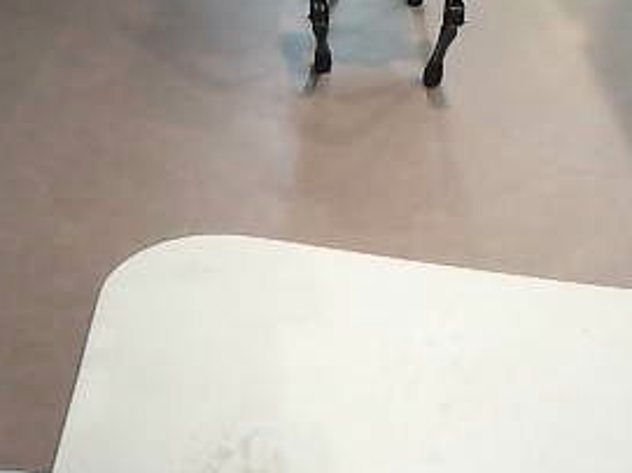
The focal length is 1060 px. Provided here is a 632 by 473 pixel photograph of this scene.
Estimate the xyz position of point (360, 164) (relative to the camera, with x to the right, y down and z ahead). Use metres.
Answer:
(0.084, -0.137, 2.007)

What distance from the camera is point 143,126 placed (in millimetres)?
2058

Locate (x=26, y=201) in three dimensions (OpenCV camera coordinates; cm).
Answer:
(-50.1, -6.0, 181.3)

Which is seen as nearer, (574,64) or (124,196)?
(124,196)

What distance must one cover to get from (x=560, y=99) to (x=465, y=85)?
0.672ft

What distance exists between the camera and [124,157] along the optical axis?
1.96m

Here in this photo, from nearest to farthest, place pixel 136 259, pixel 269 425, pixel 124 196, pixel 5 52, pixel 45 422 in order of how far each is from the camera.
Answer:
pixel 269 425 → pixel 136 259 → pixel 45 422 → pixel 124 196 → pixel 5 52

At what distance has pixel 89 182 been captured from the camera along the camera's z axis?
1879 mm

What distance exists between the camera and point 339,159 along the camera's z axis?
200.9 centimetres

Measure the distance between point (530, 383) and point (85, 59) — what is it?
2055 millimetres

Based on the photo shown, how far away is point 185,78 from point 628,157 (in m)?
0.92

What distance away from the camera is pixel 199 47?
7.814ft

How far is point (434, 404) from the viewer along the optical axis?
1.178ft

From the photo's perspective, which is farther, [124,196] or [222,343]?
[124,196]

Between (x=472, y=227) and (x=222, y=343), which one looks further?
(x=472, y=227)

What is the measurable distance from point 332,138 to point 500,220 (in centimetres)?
38.8

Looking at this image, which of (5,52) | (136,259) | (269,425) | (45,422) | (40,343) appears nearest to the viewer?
(269,425)

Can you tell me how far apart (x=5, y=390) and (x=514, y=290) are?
1148 mm

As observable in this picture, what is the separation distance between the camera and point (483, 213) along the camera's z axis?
189.6 cm

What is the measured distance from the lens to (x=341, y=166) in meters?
1.99

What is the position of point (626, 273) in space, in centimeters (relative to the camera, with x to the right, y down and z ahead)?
(50.3, 5.8, 176.8)

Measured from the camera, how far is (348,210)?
6.107 ft

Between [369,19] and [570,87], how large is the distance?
535 mm
